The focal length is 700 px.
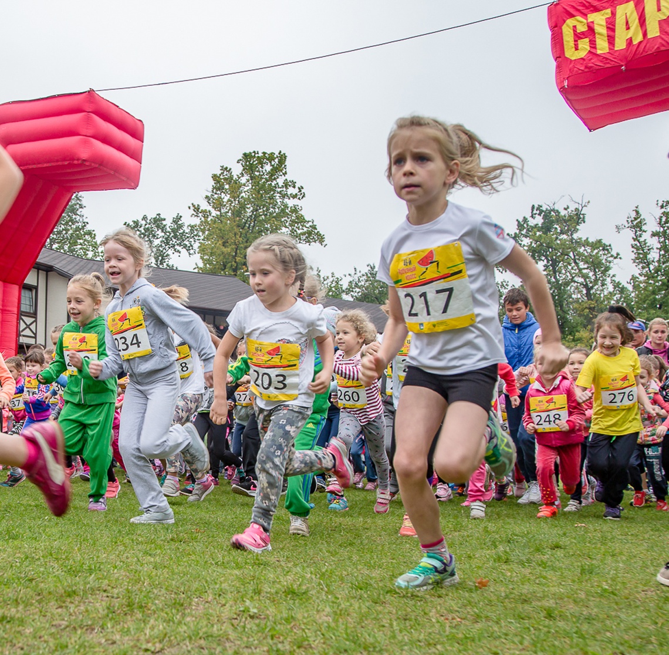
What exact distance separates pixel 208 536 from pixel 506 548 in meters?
1.85

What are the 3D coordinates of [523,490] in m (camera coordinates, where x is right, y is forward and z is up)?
(2.31, 8.55, -2.00)

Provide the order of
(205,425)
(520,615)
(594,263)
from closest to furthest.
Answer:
(520,615) < (205,425) < (594,263)

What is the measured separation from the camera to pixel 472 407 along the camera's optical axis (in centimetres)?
297

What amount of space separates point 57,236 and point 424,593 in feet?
254

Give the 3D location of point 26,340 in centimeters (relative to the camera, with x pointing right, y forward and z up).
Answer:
(-1538, 3488, -63)

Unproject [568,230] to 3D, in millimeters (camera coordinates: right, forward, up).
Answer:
(23153, 69250, 9558)

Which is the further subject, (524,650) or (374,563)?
(374,563)

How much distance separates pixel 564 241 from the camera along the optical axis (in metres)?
66.2

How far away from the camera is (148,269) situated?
5902 millimetres

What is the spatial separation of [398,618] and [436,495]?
561cm

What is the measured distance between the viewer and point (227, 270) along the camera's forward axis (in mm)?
48375

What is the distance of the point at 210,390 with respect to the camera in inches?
325

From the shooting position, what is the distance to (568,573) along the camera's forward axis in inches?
139

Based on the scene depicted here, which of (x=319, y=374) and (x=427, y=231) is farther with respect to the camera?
(x=319, y=374)

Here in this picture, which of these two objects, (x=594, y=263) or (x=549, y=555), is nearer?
(x=549, y=555)

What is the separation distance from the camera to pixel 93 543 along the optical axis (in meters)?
3.78

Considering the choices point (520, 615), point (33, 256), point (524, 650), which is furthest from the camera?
point (33, 256)

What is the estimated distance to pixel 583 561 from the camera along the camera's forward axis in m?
3.90

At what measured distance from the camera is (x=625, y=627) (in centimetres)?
248

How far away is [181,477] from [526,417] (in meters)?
5.02

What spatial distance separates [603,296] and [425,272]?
6380cm

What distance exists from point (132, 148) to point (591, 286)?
57748 mm
